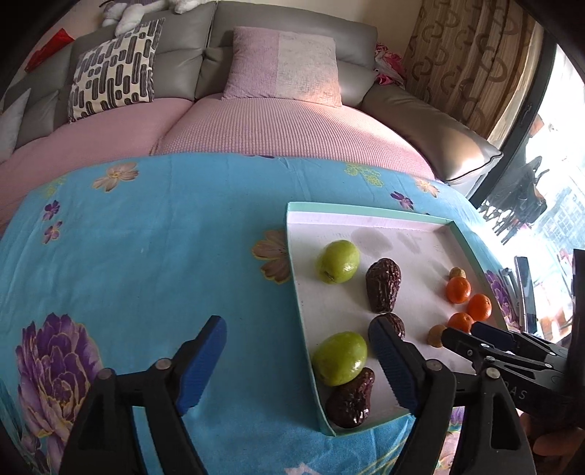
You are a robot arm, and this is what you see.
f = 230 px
Work out whether the spot at 444,124 or the spot at 329,169 is the more distant one.
Answer:
spot at 444,124
Estimate the distance from the camera to the spot at 427,336. Use m. Number only.
Answer:
0.203
Quick one: the spot at 374,251 or the spot at 208,310, which is farther out from the camera?
Answer:
spot at 374,251
How far is the spot at 355,362 from where the picture was taken in m? Number only.
Answer:
0.150
